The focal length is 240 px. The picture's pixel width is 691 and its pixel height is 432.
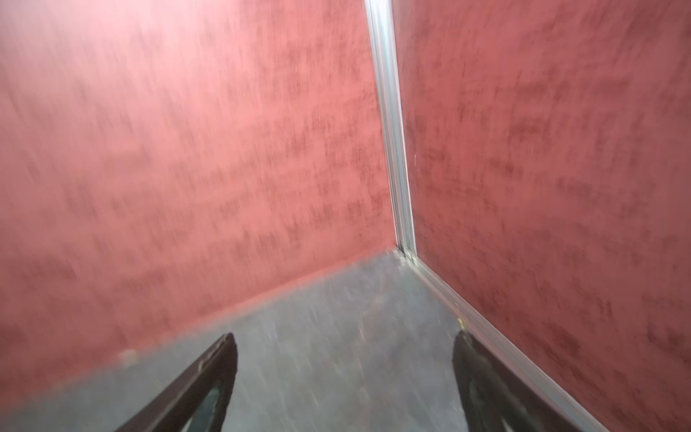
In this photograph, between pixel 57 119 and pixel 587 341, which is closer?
pixel 587 341

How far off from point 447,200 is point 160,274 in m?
0.55

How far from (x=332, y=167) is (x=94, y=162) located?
1.257ft

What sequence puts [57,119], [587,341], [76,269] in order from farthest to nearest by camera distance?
[76,269] → [57,119] → [587,341]

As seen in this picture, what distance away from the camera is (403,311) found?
411mm

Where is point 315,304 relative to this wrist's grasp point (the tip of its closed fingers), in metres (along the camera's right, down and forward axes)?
(-0.049, 0.120, 0.376)

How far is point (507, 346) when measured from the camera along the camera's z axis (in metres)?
0.37

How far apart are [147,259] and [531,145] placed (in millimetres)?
610

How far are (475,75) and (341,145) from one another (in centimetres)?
25.3

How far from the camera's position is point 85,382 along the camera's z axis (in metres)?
0.43

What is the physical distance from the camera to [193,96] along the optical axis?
0.39 metres

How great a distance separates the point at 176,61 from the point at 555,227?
21.30 inches

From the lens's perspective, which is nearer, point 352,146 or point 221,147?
point 221,147

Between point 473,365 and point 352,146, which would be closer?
point 473,365

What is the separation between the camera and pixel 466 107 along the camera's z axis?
33.3cm

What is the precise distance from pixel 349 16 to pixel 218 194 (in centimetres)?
37.6

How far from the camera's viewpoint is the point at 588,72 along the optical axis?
0.20m

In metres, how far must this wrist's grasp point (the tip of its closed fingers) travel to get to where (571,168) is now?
0.28

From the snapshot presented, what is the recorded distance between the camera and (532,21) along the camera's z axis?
0.23 meters

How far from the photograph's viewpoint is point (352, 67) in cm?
44.9

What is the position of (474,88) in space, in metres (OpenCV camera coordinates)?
(0.170, -0.147, 0.312)

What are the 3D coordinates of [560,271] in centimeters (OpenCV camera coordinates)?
(24.8, 6.6, 27.5)

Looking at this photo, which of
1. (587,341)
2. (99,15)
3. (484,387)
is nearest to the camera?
(484,387)

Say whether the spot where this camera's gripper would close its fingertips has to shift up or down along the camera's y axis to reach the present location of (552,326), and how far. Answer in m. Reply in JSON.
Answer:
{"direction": "down", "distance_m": 0.086}

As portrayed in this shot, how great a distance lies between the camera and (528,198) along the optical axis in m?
0.29

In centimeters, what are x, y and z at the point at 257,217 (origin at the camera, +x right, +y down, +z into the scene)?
(-16.6, 1.4, 48.3)

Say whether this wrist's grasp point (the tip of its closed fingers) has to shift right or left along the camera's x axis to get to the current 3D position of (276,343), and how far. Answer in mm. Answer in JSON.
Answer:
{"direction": "left", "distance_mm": 109}
